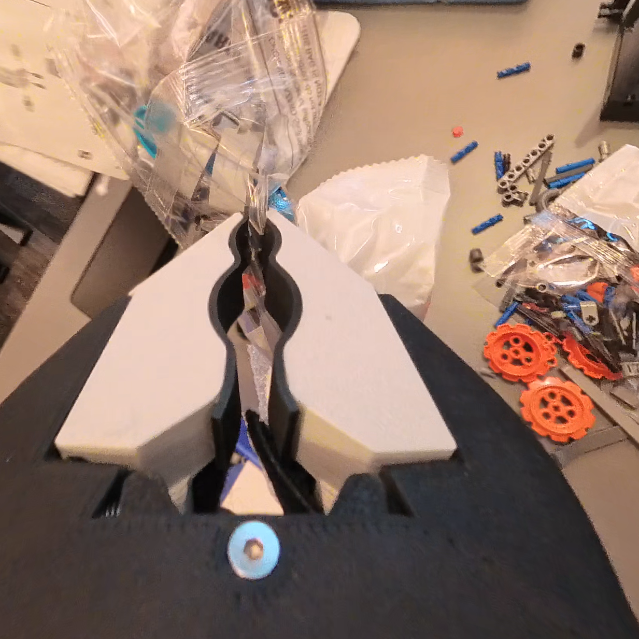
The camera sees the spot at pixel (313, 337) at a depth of 0.086m.
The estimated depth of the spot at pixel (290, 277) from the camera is 0.101m.
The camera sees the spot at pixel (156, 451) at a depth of 0.065m.
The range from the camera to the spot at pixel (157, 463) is 0.065m.
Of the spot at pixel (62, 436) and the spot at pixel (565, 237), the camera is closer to the spot at pixel (62, 436).
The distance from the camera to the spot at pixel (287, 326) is 0.099m.
